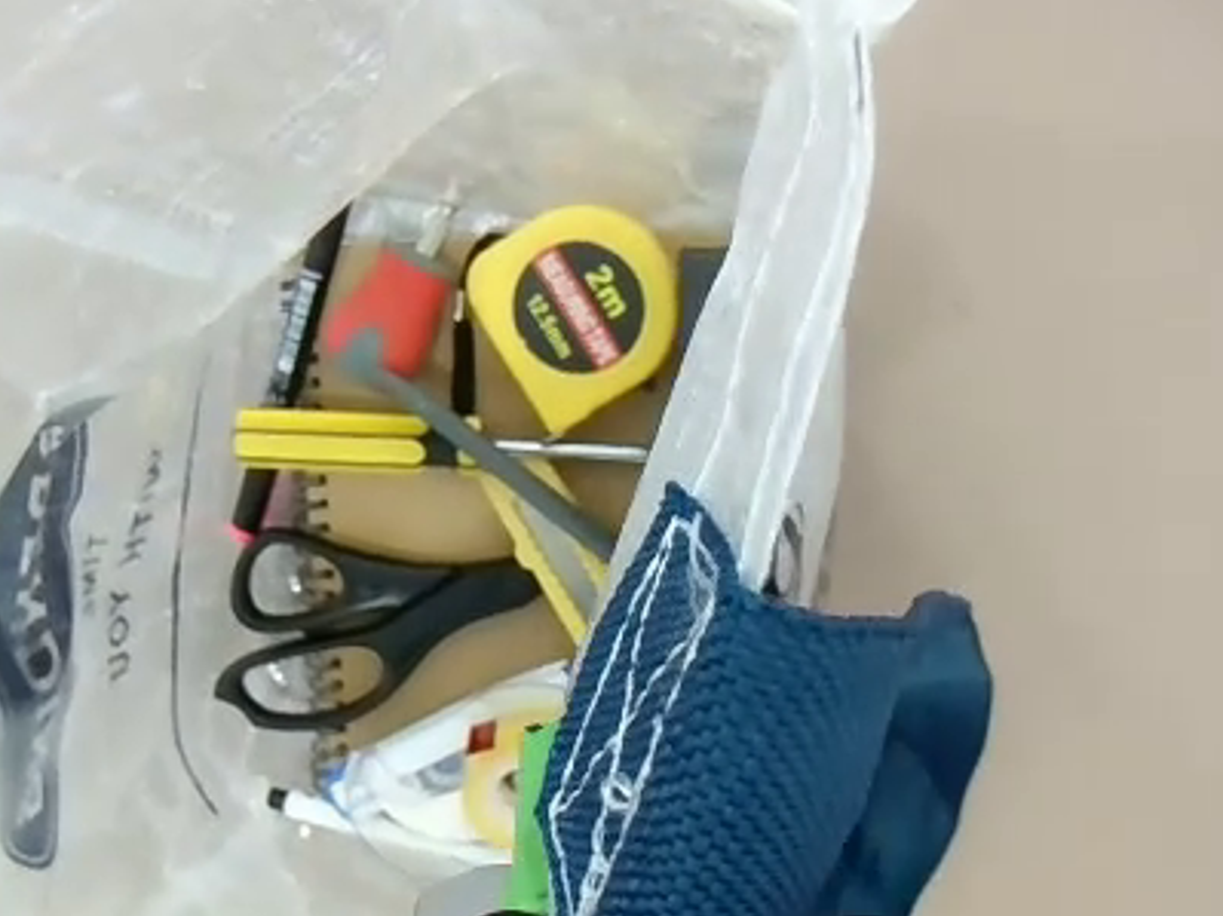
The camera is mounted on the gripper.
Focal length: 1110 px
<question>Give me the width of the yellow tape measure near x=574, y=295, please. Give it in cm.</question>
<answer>6.3 cm</answer>
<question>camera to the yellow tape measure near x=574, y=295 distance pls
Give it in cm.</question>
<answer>34.4 cm</answer>
